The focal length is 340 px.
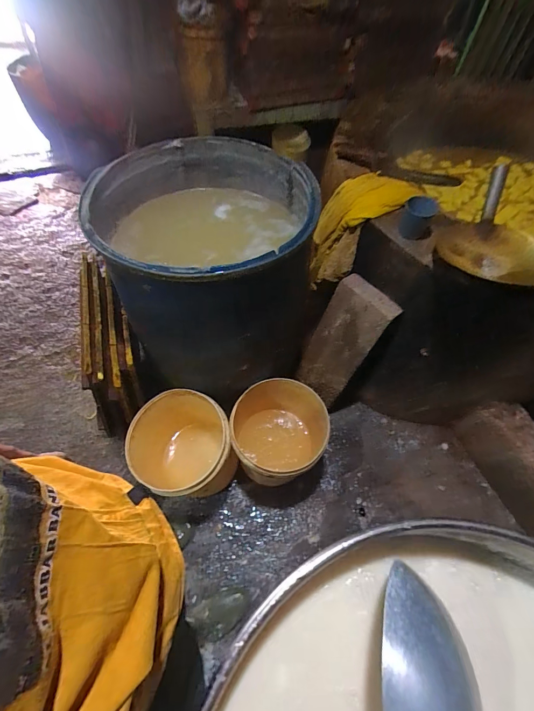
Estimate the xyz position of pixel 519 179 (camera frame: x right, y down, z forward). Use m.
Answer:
(0.996, -0.694, 1.347)

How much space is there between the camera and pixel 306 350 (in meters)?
1.33

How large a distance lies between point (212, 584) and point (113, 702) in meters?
1.01

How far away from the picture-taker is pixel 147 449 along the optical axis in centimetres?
120.0

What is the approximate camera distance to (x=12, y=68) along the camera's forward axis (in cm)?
198.8

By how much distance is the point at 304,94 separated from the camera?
170.7 cm

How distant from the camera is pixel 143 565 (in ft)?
1.20

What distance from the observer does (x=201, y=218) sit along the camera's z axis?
3.597ft

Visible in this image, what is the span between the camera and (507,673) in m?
0.57

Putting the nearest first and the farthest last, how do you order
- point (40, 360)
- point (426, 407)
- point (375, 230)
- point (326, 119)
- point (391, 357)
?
point (375, 230) → point (391, 357) → point (426, 407) → point (40, 360) → point (326, 119)

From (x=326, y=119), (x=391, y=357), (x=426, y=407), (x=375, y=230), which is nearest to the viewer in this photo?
(x=375, y=230)

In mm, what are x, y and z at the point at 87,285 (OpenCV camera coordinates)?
(-599, -234, 1138)

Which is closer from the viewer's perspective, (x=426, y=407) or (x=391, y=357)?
(x=391, y=357)

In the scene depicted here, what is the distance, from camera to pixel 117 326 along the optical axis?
41.50 inches

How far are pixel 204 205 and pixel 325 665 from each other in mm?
1174

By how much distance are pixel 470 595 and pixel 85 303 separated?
4.060 feet

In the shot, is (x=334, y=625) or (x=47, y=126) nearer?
(x=334, y=625)

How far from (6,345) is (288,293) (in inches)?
53.08

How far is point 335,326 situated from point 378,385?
32.6cm

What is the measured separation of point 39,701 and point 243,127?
241.7 cm

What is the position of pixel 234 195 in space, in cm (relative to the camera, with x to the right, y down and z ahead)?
(-10.6, -53.0, 112.8)

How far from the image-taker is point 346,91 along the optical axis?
66.25 inches

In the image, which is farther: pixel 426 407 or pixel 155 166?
pixel 426 407
